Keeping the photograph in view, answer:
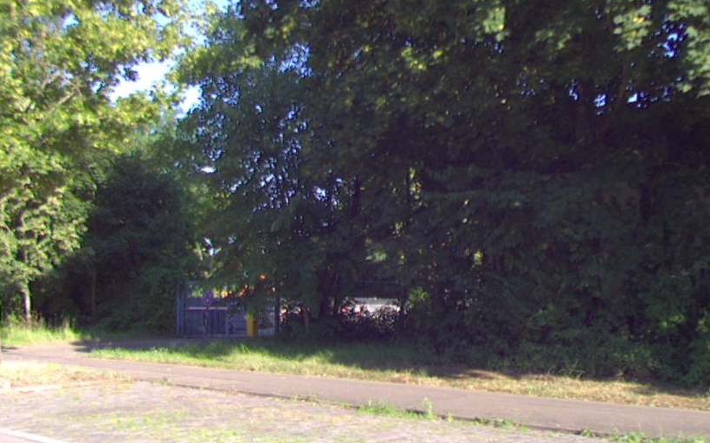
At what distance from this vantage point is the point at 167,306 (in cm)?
3164

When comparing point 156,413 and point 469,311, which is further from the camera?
point 469,311

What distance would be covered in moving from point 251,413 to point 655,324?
8.15 metres

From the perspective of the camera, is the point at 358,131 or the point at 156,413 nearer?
the point at 156,413

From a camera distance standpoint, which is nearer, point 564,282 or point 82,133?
point 564,282

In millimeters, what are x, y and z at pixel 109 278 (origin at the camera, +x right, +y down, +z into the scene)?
(-9248, 2087, 32763)

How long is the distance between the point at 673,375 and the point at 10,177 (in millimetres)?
12491

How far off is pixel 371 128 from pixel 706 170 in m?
7.88

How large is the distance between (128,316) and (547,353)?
23.4m

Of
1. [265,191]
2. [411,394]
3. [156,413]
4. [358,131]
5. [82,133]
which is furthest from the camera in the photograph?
[265,191]

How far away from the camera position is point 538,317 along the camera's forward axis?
15.5m

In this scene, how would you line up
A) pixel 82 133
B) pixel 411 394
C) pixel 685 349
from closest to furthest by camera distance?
1. pixel 411 394
2. pixel 685 349
3. pixel 82 133

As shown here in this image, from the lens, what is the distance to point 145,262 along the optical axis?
36.3 meters

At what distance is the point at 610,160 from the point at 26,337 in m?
20.4

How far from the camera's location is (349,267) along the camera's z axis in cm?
1962

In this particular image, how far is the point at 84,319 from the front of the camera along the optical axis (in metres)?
36.1

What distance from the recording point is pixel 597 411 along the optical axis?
465 inches

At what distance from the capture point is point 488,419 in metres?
11.0

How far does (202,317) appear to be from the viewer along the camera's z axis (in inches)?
1341

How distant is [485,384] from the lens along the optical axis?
14.7 meters

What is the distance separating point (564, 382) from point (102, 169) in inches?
889

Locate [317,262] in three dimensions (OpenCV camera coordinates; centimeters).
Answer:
(-83, 91, 1943)

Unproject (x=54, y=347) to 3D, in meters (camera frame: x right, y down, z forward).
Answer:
(-9.76, 4.01, 28.13)
